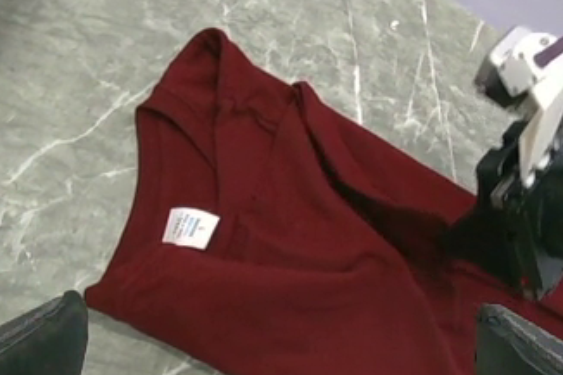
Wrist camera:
Input: Please estimate how far the small white neck label lies ahead of the gripper tips along its pointing axis. A rough figure will do. Say it as you would aloud.
Output: One hundred ninety-seven millimetres
Input: What about the maroon t-shirt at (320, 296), within 160 millimetres of the jaw tips?
Output: Nope
Input: Sideways distance, fingertips to the small white neck label? A rough figure will do. Say it as you would aloud.
Output: Left by sixty-nine millimetres
